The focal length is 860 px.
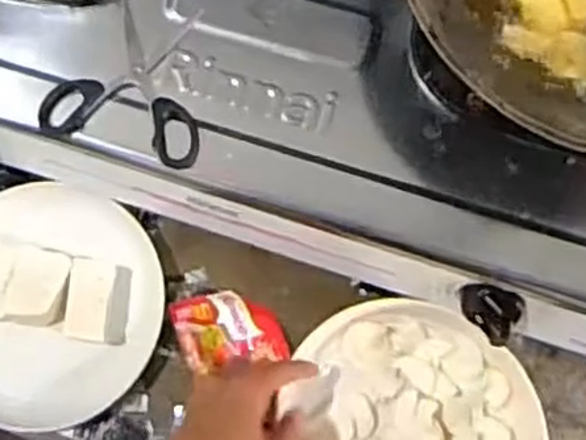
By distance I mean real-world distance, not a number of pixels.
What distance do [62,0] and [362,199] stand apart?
33.1cm

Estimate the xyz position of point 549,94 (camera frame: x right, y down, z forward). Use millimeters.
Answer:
(169, -85, 590)

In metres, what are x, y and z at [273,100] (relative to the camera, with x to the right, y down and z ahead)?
(-0.015, -0.087, 0.621)

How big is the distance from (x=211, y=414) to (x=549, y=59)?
326 millimetres

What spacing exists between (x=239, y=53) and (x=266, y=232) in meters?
0.142

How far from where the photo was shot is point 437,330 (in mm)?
695

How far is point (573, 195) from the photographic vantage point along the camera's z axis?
2.027 ft

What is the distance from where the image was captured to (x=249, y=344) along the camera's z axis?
2.251ft

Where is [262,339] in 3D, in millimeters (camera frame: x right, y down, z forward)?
(-25, 91, 691)

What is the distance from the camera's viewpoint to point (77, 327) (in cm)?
66.9

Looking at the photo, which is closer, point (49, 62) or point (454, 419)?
point (49, 62)

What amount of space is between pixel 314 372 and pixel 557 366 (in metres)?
0.195

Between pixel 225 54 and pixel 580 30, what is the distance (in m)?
0.245

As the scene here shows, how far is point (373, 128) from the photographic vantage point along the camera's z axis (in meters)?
0.625

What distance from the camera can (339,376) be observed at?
0.681 metres

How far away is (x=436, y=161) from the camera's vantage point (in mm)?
624

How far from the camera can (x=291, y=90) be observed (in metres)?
0.623

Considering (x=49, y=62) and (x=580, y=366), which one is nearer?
(x=49, y=62)

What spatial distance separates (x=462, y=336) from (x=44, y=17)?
15.71 inches

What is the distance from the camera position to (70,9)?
2.054ft
